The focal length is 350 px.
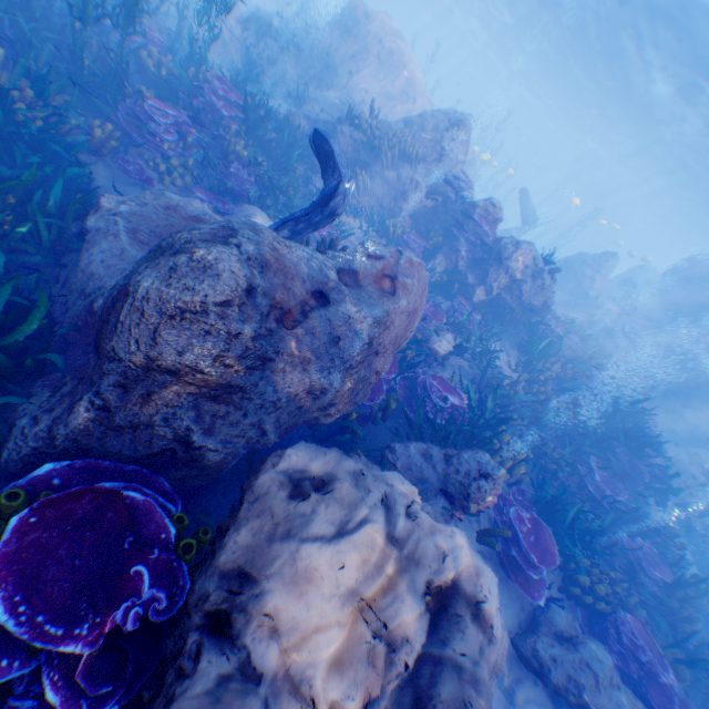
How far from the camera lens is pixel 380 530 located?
2.67 m

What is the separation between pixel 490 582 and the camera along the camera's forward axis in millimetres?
3150

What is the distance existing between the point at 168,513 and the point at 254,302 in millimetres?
2175

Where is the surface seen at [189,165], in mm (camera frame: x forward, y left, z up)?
(8422, 3908, 4487)

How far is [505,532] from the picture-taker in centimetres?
607

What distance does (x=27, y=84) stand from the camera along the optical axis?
6.25 m

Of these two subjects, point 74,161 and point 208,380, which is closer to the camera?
point 208,380

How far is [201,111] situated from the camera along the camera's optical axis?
8.50 metres

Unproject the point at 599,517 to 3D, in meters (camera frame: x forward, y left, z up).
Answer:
(8.03, -5.56, -3.70)

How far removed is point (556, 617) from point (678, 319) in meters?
20.8

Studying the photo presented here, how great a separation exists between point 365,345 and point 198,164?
7.18m

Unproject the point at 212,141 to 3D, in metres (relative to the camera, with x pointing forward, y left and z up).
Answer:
(9.02, 3.62, 5.43)

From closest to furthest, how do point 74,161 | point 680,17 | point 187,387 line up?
point 187,387
point 74,161
point 680,17

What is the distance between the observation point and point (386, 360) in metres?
6.04

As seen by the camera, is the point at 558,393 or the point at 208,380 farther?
the point at 558,393

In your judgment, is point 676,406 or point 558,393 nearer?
point 558,393

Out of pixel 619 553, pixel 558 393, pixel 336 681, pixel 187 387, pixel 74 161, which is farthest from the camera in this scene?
pixel 558 393

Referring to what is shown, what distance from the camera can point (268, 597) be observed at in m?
2.29

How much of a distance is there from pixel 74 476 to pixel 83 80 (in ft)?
27.4

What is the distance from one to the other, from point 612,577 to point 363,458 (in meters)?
7.78

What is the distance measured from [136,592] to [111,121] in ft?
31.1

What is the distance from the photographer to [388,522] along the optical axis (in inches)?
108

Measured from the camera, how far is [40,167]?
6.01 m
